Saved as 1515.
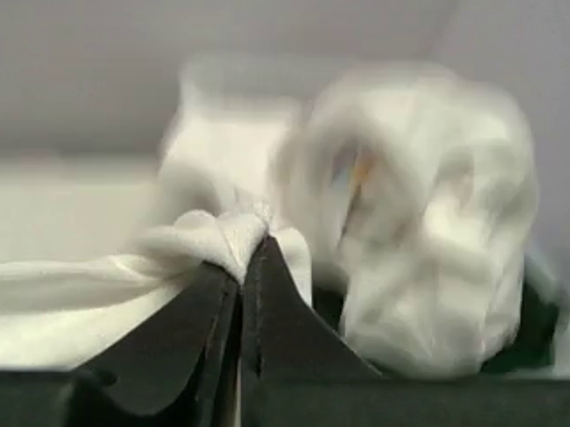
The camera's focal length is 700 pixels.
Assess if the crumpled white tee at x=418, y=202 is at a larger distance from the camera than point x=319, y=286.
no
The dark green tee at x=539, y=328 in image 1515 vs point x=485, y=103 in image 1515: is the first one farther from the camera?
yes
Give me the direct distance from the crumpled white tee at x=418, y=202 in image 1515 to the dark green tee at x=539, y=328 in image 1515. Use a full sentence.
As the crow flies, the crumpled white tee at x=418, y=202 in image 1515 to the dark green tee at x=539, y=328 in image 1515 is 19.1 centimeters.
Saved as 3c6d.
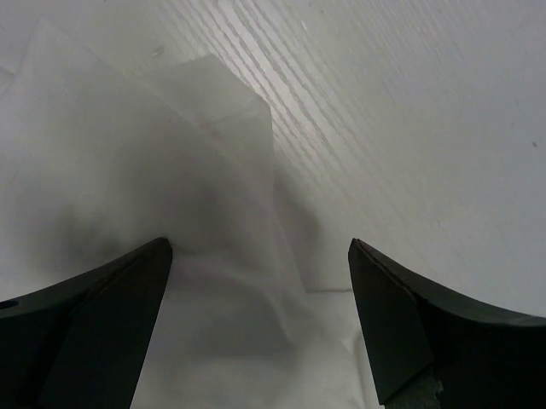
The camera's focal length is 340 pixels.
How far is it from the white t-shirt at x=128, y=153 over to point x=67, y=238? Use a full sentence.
From the white t-shirt at x=128, y=153 to point x=67, y=238 it is 5.3 centimeters.
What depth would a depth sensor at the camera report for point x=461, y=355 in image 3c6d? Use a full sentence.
Along the camera's viewing axis, point x=461, y=355 in image 3c6d is 6.2 centimeters out.
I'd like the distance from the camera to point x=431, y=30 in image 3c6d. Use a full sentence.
Judging by eye, point x=431, y=30 in image 3c6d is 16.1 centimeters from the camera.
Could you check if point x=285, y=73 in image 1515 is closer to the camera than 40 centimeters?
no
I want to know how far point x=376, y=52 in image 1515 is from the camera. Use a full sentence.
Looking through the camera, point x=376, y=52 in image 1515 is about 67.6 centimeters away.
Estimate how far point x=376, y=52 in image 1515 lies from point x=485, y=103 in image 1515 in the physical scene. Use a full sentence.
Measured in 3D, the distance from point x=485, y=103 in image 1515 to point x=376, y=52 in image 1515 is 24.2 centimeters.
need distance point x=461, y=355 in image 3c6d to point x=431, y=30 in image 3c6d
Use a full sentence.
From point x=461, y=355 in image 3c6d to point x=431, y=30 in image 3c6d it is 15.7 centimeters.
